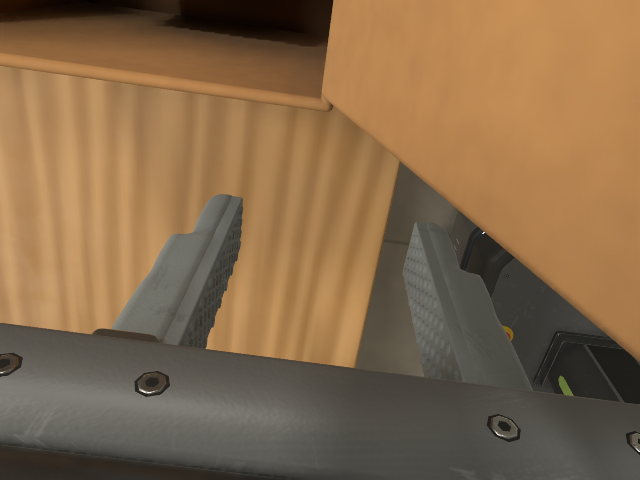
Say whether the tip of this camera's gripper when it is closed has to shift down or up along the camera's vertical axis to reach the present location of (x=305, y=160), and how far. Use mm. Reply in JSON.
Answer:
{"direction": "up", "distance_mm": 38}

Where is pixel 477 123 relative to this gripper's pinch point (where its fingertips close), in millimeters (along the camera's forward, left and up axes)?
(-105, -17, 12)

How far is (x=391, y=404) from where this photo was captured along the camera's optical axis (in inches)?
2.82

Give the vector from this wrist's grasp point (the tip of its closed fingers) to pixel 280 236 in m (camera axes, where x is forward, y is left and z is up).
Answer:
(0.101, 0.023, 0.000)

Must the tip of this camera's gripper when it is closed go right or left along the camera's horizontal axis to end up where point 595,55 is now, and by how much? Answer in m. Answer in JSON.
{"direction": "right", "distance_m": 0.022}

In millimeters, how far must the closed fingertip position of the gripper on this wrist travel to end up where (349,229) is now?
98

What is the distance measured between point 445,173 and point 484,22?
0.060 ft

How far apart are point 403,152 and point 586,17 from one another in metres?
0.034

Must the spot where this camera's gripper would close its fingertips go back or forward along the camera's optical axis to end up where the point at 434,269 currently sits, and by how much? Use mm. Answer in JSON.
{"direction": "back", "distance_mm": 30}

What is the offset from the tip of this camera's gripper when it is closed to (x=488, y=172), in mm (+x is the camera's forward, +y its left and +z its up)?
(-107, -18, 6)

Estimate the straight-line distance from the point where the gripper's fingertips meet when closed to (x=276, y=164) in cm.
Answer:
9.2

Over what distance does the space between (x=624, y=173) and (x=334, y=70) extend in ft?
0.231

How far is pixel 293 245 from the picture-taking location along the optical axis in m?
0.267

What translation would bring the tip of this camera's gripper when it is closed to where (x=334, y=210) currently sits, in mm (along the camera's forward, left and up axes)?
(92, -6, 14)

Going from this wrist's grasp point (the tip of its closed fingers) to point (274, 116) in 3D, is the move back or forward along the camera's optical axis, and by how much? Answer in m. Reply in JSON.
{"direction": "forward", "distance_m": 0.070}

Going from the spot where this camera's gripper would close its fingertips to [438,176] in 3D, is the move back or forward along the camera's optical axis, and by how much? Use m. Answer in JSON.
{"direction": "back", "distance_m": 0.097}

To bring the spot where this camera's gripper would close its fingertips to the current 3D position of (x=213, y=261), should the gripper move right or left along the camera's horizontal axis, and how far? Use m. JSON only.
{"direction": "left", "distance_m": 0.028}

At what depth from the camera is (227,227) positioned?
0.139 m

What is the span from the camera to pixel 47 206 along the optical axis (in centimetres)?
26.1

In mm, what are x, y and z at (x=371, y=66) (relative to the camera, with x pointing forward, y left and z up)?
(85, -9, 30)
